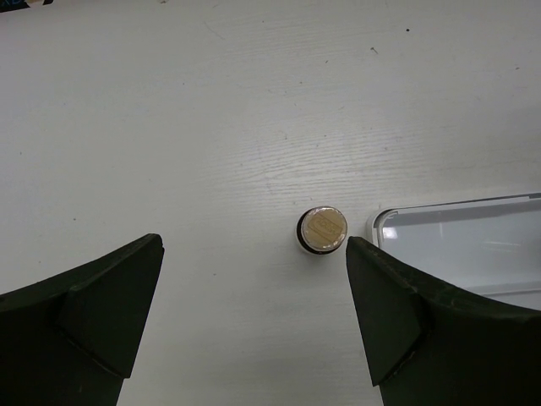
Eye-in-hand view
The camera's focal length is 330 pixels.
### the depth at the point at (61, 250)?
approx. 39cm

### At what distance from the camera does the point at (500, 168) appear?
approx. 34cm

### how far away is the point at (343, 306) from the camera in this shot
approx. 34cm

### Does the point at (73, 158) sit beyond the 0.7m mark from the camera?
no

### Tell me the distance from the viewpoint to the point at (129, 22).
approx. 41cm

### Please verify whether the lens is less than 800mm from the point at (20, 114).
yes

